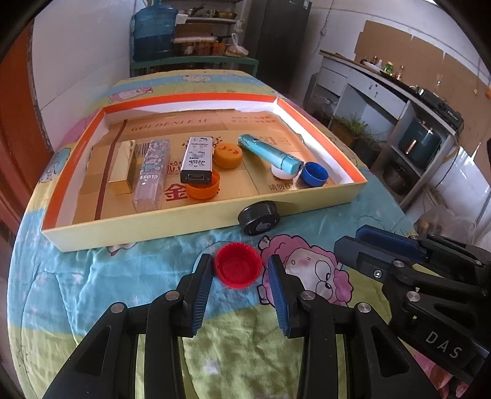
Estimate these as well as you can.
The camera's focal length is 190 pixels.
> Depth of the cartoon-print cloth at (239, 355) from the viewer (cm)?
Estimated at 8.9 centimetres.
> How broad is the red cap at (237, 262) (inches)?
That'd be about 1.2 inches.
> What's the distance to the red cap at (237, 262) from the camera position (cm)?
Around 12.3 centimetres.
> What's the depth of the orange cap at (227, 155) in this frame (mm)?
180 millimetres or so.
